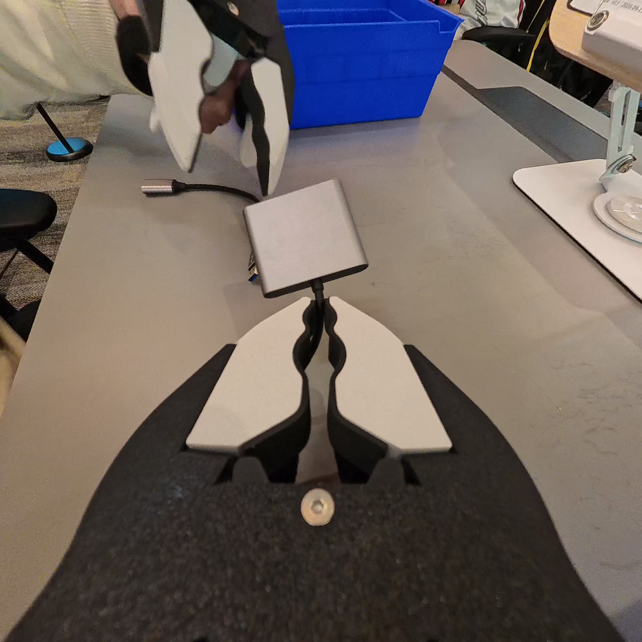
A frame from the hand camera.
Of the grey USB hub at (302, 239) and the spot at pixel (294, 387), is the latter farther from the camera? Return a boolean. False
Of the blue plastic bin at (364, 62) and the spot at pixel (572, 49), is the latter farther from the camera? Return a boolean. False
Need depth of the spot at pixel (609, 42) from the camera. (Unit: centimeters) Around 19.9 cm
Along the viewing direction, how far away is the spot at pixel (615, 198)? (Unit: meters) Around 0.294 m
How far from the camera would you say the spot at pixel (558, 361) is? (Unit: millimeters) Around 201 mm
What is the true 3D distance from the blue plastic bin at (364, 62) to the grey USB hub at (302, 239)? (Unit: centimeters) Around 33.7 cm
